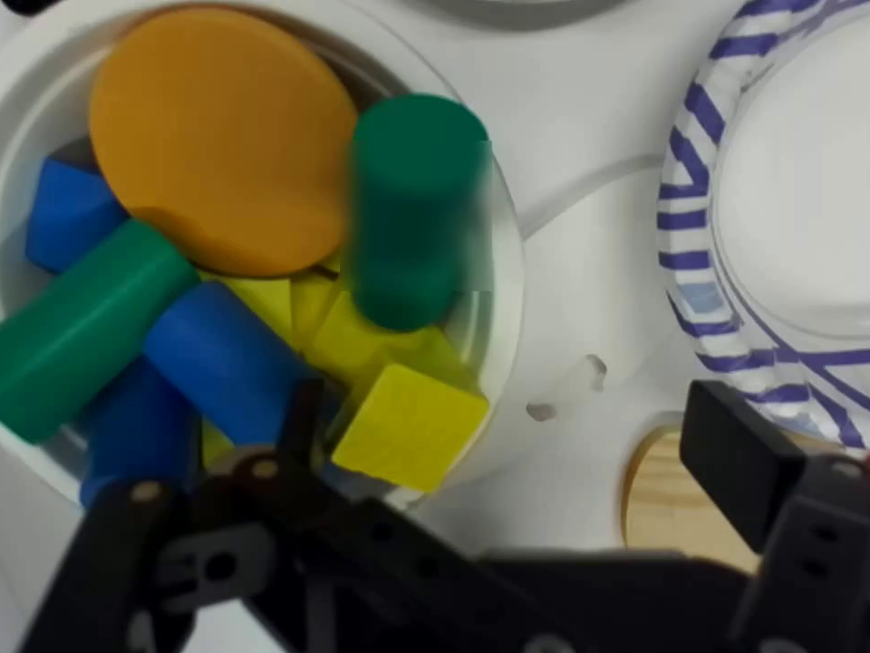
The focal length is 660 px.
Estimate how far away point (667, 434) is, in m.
0.222
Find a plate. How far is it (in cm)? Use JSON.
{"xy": [806, 228], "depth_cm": 20.6}
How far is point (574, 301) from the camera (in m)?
0.216
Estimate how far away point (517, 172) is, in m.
0.210
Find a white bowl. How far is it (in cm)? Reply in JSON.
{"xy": [21, 116], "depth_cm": 16.8}
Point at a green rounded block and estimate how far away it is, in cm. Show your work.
Pixel: (33, 373)
Edge pixels: (46, 290), (116, 376)
Size in the image = sqrt((116 - 46)**2 + (376 - 290)**2) = 111 px
True size ~ 2.8 cm
Distance = focal length * true size / size in the image = 660 * 2.8 / 111 = 16.6 cm
